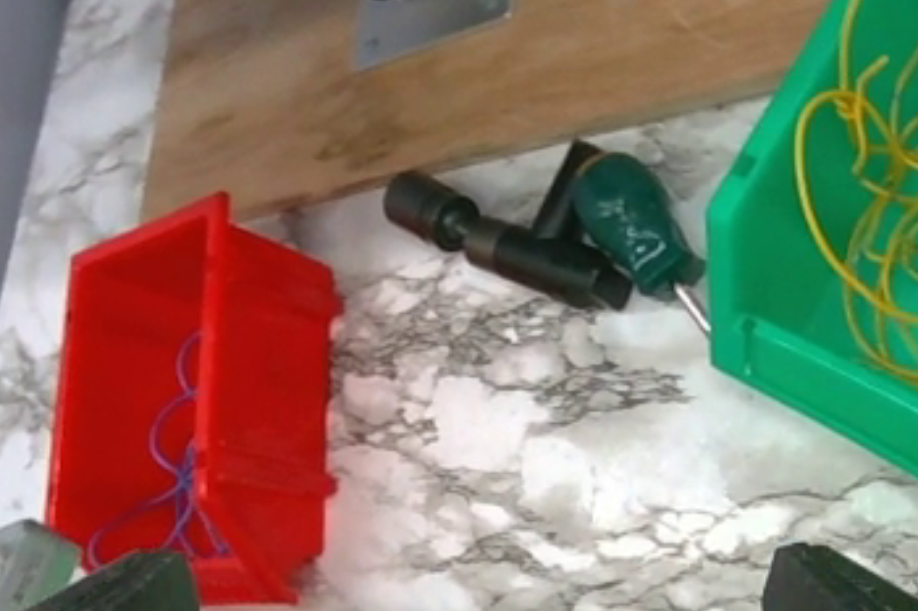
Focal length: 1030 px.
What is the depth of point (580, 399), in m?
0.415
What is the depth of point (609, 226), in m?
0.389
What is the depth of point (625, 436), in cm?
40.0
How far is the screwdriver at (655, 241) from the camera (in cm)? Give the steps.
Actual span: about 2.6 cm
Edges: (619, 266), (678, 226)
Apparent span = sqrt((678 - 619)^2 + (266 - 226)^2) = 71 px
Distance from the camera = focal length * actual span / apparent span = 1030 * 2.6 / 71 = 37.7 cm
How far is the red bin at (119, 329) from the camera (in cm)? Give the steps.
Actual span: about 13.2 cm
Edges: (61, 384), (327, 410)
Apparent span = sqrt((327 - 61)^2 + (410 - 384)^2) = 267 px
Distance from the camera = focal length * actual span / apparent span = 1030 * 13.2 / 267 = 50.9 cm
